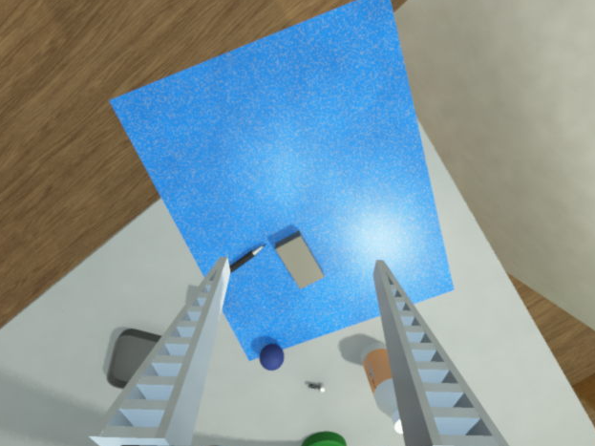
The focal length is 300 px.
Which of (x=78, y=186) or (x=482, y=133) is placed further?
(x=78, y=186)

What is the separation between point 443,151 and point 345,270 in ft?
2.813

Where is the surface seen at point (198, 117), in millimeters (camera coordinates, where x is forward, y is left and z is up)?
(384, 125, 132)

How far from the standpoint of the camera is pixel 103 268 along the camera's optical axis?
441mm

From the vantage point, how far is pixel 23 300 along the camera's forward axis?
1313mm

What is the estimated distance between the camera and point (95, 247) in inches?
49.49

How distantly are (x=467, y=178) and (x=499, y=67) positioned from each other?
52.9cm

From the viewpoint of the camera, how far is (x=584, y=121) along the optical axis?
516mm

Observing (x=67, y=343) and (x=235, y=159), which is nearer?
(x=235, y=159)

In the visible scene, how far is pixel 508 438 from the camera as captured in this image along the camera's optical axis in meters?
0.612

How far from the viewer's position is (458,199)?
44.0 centimetres

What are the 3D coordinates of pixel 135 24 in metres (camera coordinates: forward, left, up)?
(1.018, 0.541, 0.662)

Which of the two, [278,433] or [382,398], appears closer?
[382,398]

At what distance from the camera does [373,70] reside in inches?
14.90

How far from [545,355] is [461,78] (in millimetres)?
623

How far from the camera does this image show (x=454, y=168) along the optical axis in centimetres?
112.4

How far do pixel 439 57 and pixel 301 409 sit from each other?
857 mm

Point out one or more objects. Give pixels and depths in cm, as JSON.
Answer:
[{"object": "ball", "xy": [271, 356], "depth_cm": 46.7}, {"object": "bolt", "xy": [316, 387], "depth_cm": 52.6}, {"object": "pen", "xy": [244, 259], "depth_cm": 43.9}, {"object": "box", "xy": [299, 260], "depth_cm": 43.0}, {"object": "bottle", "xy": [381, 381], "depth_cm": 44.5}]
